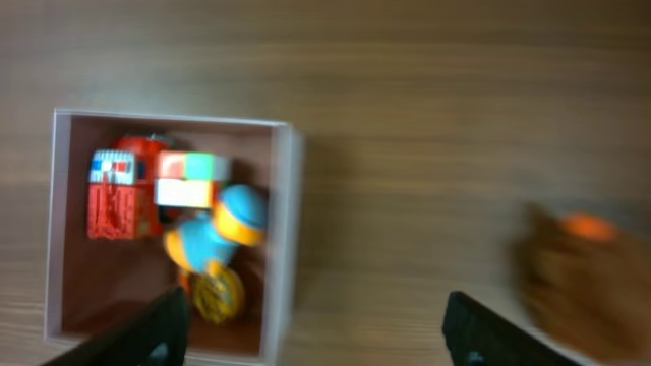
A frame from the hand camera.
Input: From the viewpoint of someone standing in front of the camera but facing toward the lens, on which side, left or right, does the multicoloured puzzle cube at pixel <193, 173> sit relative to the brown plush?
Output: right
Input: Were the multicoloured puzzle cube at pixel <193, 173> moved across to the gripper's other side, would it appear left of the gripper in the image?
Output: no
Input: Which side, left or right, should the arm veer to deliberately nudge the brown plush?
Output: right
